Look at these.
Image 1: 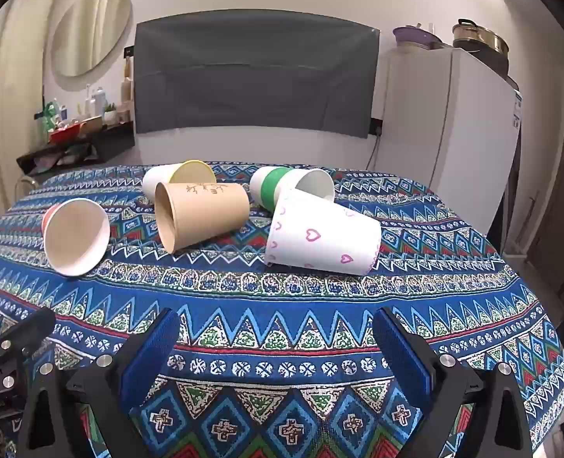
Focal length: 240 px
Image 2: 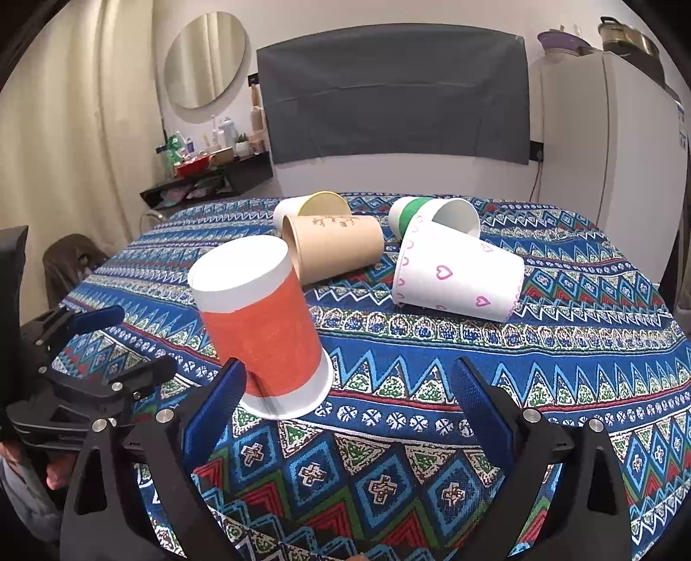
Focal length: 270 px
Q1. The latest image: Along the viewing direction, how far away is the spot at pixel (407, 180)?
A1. roughly 1035 mm

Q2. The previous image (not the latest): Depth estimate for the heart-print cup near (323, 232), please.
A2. roughly 183 mm

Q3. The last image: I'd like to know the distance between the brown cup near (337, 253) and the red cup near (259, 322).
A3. roughly 131 mm

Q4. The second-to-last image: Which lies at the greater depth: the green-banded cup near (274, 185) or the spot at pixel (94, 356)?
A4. the green-banded cup near (274, 185)

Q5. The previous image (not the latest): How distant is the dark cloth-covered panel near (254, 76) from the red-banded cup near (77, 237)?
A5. roughly 1005 mm

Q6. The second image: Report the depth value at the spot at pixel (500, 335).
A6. roughly 179 mm

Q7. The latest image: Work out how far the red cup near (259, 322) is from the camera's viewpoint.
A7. roughly 113 mm

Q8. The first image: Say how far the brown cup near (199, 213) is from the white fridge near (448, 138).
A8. roughly 805 mm

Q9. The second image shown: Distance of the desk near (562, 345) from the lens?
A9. roughly 156 mm

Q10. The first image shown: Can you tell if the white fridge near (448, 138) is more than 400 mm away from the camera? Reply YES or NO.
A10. YES

